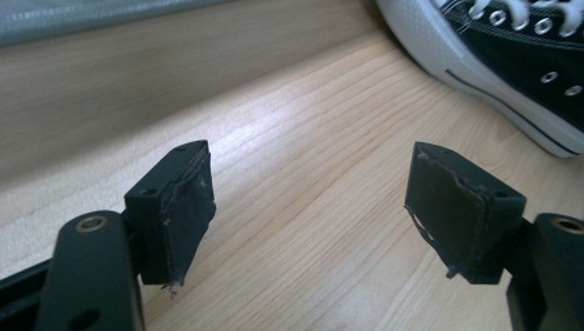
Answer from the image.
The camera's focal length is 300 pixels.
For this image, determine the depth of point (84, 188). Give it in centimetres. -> 11.8cm
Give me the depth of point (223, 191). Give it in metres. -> 0.141m
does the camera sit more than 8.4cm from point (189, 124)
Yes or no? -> yes
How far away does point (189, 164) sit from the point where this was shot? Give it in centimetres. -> 8.4cm
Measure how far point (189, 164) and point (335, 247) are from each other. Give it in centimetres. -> 9.5cm
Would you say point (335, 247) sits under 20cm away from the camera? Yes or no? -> yes
